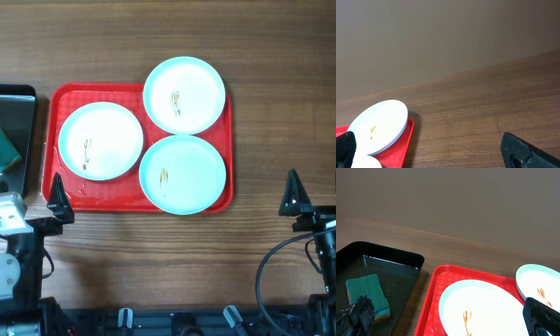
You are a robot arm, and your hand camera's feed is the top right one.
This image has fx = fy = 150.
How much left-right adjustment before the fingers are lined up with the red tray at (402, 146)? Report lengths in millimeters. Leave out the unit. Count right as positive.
-60
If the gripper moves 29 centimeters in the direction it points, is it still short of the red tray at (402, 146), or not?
No
